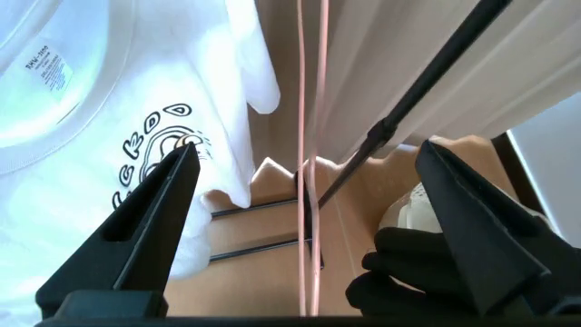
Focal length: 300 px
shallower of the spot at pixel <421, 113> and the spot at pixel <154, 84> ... the spot at pixel <154, 84>
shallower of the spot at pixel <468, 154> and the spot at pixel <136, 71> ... the spot at pixel <136, 71>
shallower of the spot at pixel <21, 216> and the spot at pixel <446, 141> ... the spot at pixel <21, 216>
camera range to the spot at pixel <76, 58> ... 22.0 cm
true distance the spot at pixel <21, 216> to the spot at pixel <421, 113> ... 96.7 cm
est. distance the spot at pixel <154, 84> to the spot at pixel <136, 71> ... 3.4 cm
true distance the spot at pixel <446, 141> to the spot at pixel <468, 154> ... 13.3 cm
